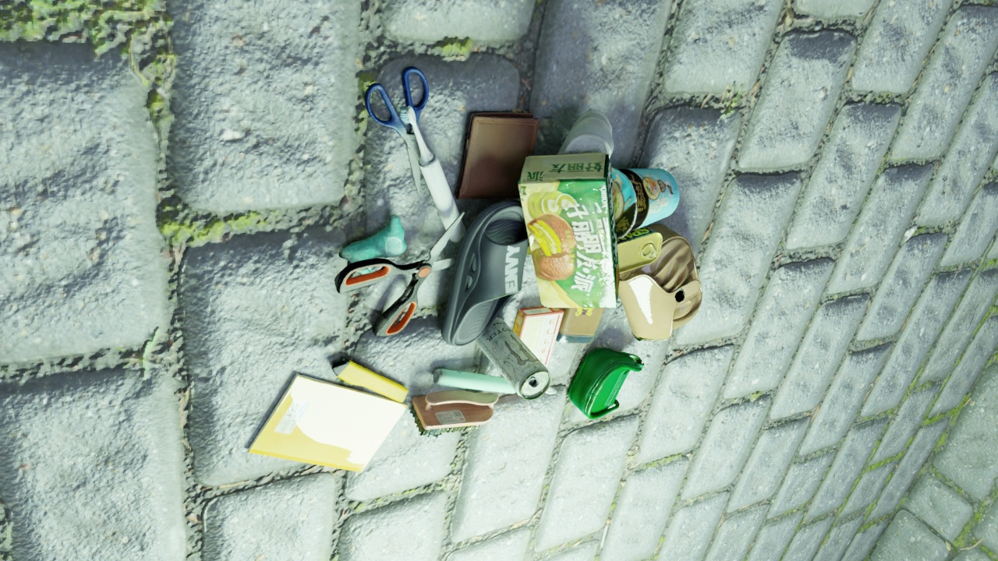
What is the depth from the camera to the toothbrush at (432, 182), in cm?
92.7
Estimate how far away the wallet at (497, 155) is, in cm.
96.6
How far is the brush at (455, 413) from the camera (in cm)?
116.4
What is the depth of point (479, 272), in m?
0.981
